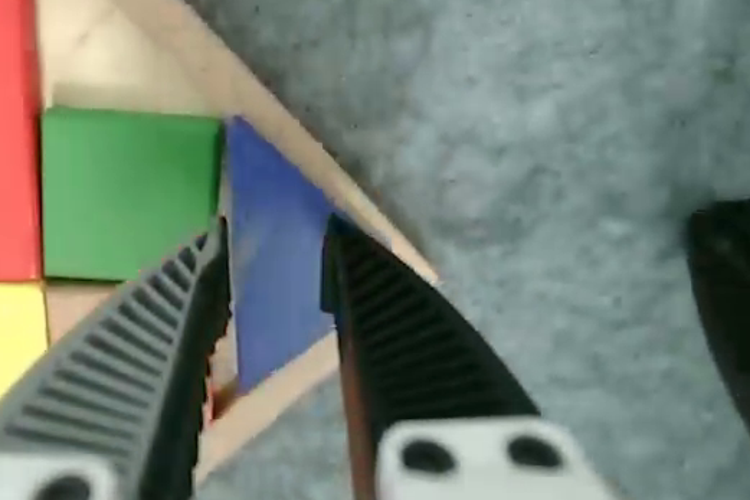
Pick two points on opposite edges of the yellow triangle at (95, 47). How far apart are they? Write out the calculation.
Actual size ~ 2.5 cm
Endpoints: (43, 100), (126, 16)
Apparent size = sqrt((126 - 43)**2 + (100 - 16)**2) = 118 px
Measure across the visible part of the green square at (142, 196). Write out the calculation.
Actual size ~ 3.5 cm
Endpoints: (42, 191), (216, 201)
Apparent size = sqrt((216 - 42)**2 + (201 - 191)**2) = 174 px
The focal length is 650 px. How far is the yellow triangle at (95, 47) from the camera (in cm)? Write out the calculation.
Distance = focal length * actual size / apparent size = 650 * 2.5 / 118 = 13.8 cm
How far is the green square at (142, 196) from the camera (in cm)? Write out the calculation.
Distance = focal length * actual size / apparent size = 650 * 3.5 / 174 = 13.1 cm
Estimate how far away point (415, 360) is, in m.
0.09
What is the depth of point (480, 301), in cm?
15.3
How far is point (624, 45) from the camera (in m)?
0.13
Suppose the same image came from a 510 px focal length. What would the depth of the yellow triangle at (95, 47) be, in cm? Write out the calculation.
Distance = focal length * actual size / apparent size = 510 * 2.5 / 118 = 10.8 cm
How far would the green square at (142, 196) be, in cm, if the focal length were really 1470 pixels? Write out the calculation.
Distance = focal length * actual size / apparent size = 1470 * 3.5 / 174 = 29.6 cm
